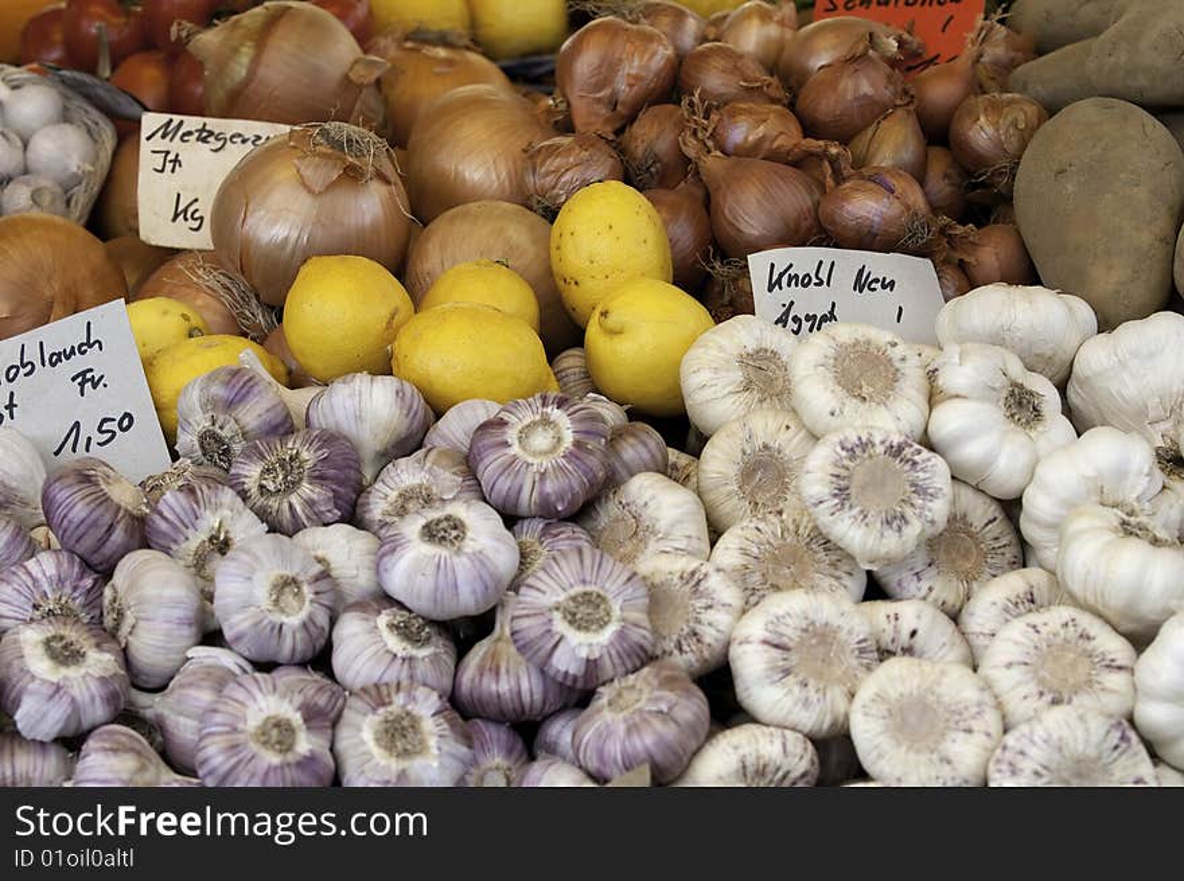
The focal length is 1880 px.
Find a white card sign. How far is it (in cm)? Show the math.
Location: (846, 291)
Opposite edges: (752, 280), (943, 300)
Size in the image = √((943 − 752)² + (300 − 280)²) = 192 px
Real size ≈ 9.0 cm
Distance from the camera = focal length × real size / size in the image = 1880 × 9.0 / 192 = 88.1 cm
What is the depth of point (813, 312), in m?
0.866
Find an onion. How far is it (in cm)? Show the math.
Location: (310, 206)
Opposite edges: (213, 238), (396, 174)
Size in the image = √((396 − 213)² + (238 − 174)²) = 194 px
Real size ≈ 9.3 cm
Distance from the camera = focal length × real size / size in the image = 1880 × 9.3 / 194 = 90.1 cm
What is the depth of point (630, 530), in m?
0.738
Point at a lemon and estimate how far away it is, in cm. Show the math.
Location: (471, 355)
Opposite edges: (394, 347), (549, 365)
Size in the image = √((549 − 394)² + (365 − 347)²) = 156 px
Real size ≈ 6.6 cm
Distance from the camera = focal length × real size / size in the image = 1880 × 6.6 / 156 = 79.5 cm
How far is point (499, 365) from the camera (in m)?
0.792
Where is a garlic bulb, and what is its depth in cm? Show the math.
Location: (1021, 324)
Opposite edges: (938, 312), (1093, 335)
Size in the image = √((1093 − 938)² + (335 − 312)²) = 157 px
Real size ≈ 6.6 cm
Distance from the camera = focal length × real size / size in the image = 1880 × 6.6 / 157 = 79.0 cm
